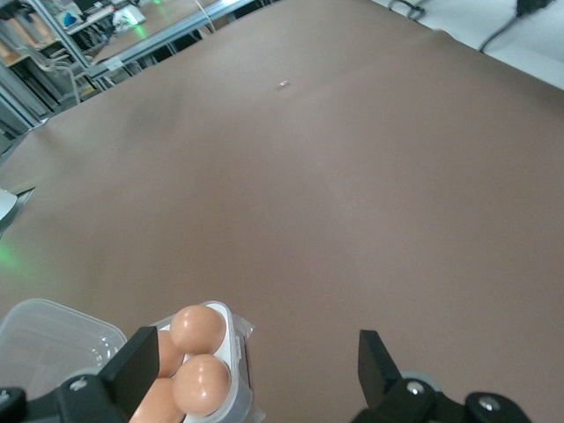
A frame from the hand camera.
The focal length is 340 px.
Do the fingers need to come up or go down in the wrist cam's view to aim at the brown egg at column 203, row 383?
Answer:
down
From this vantage point, how far off is the brown egg at column 203, row 383, in metres? Just the number.
Answer:
0.236
Is the brown egg at column 203, row 383 found on the right side of the jaws from the camera's view? (Y/N)
Answer:
N.
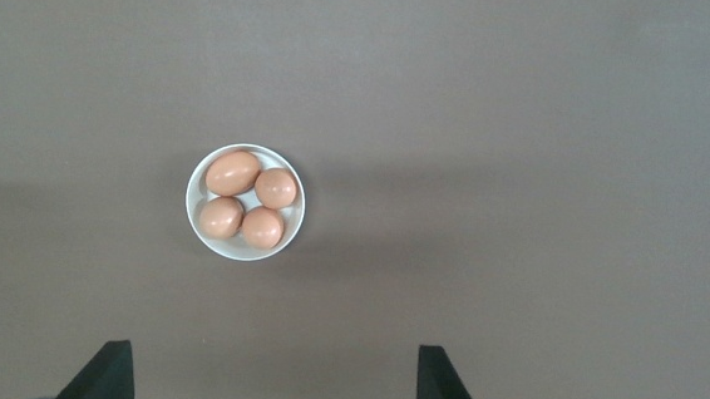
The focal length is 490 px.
From this vantage point, how far off is the bowl at column 235, row 249, in metres? Just the number.
Answer:
0.501
Is the brown egg at column 262, row 226 found on the right side of the jaws from the camera's view? (Y/N)
Answer:
N.
